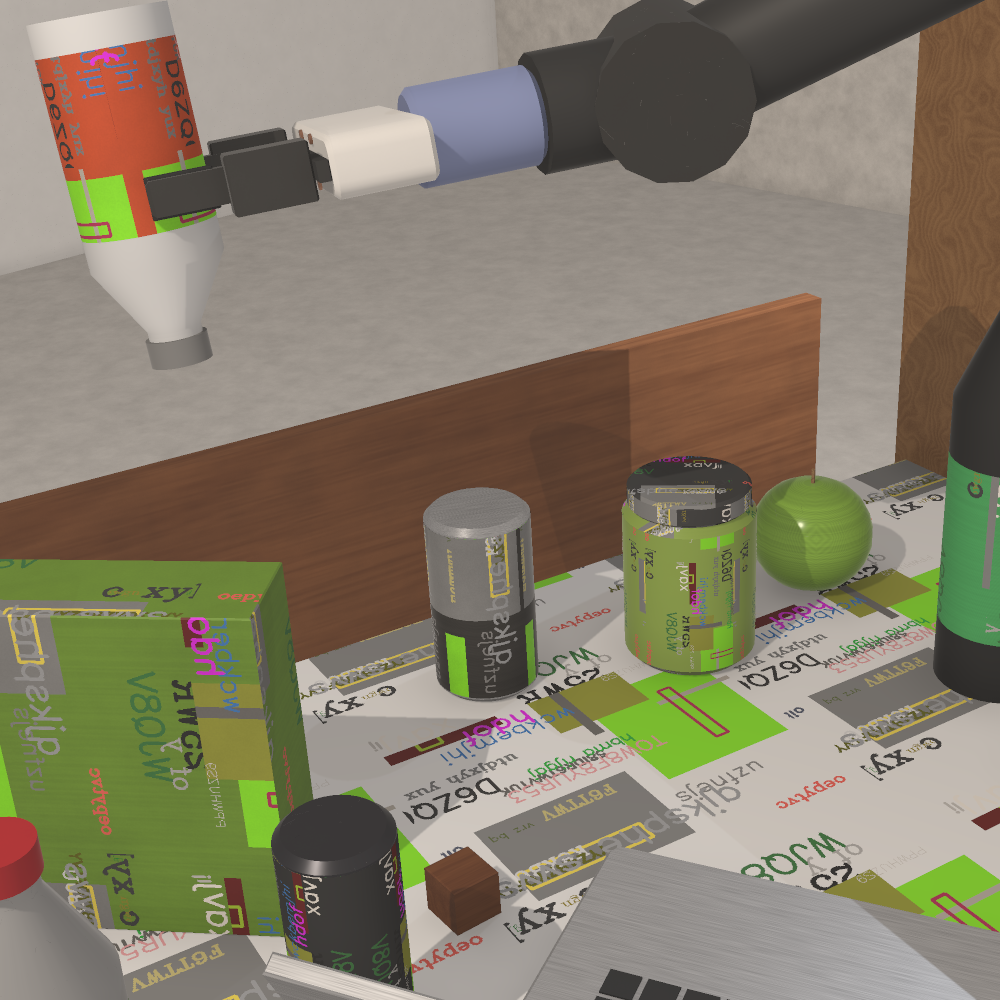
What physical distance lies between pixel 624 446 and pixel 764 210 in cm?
316.7

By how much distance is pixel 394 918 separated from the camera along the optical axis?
0.65 metres

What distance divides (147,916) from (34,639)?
0.17 metres

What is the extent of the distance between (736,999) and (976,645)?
315 millimetres

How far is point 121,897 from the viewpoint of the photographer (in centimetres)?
78.8

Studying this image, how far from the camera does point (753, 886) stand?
78.3cm

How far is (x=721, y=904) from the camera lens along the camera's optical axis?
0.77m

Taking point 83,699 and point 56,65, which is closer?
point 56,65

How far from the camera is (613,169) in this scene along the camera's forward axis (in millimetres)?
4815

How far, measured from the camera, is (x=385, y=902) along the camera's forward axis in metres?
0.64

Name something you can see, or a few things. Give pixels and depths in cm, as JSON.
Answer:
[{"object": "bottle", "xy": [108, 159], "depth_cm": 68.9}, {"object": "jar", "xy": [689, 564], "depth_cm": 94.7}]

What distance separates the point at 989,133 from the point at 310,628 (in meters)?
0.62

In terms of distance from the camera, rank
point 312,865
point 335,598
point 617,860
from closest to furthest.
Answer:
point 312,865, point 617,860, point 335,598

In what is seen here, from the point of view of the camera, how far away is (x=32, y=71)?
4037 millimetres

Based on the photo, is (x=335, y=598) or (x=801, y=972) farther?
(x=335, y=598)

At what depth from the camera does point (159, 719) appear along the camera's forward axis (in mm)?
736

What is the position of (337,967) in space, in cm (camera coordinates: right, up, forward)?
(-6.8, -19.6, 64.6)

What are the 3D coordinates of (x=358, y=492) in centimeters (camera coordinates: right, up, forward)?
(-10.7, 0.6, 116.4)
